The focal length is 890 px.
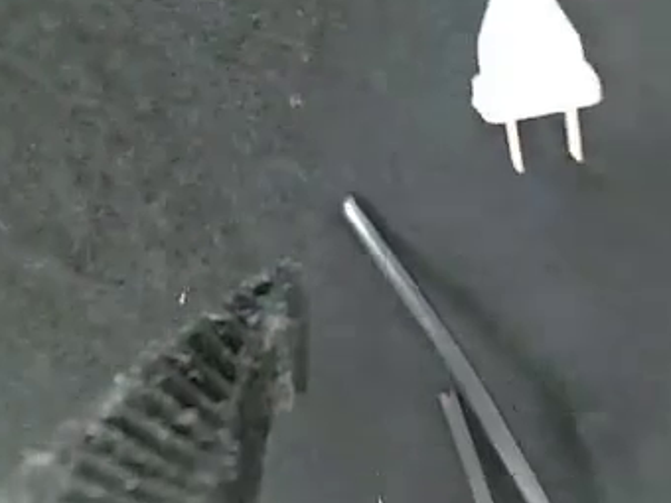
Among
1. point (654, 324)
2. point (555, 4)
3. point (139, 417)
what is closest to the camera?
point (139, 417)

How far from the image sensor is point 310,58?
0.605 ft

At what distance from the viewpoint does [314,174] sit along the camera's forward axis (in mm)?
196

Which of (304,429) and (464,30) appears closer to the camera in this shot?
(464,30)

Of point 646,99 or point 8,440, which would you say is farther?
point 8,440

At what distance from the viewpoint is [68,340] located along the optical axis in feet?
0.702

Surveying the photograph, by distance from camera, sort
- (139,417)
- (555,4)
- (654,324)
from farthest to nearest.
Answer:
(654,324) → (555,4) → (139,417)

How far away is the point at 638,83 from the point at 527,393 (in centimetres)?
8.1

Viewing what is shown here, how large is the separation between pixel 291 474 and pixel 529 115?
4.28 inches

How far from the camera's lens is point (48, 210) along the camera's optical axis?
0.654ft

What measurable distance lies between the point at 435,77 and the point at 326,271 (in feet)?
0.168

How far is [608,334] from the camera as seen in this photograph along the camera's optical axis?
0.703 ft

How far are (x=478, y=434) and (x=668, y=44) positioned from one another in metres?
0.105

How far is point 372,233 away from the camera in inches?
7.93

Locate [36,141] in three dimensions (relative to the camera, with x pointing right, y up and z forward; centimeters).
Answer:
(-6.3, 2.4, 19.2)

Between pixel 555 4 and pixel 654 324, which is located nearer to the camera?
pixel 555 4

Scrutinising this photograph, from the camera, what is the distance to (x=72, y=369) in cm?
21.8

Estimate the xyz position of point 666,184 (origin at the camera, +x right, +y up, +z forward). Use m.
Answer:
(0.074, 0.015, 0.197)

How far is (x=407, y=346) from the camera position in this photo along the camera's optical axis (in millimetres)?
216

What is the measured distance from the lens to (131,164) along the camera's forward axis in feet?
0.639

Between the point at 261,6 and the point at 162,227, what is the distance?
5.5 centimetres

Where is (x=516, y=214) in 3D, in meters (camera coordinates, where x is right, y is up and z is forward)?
(0.041, 0.008, 0.200)

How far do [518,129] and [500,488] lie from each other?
9.7cm
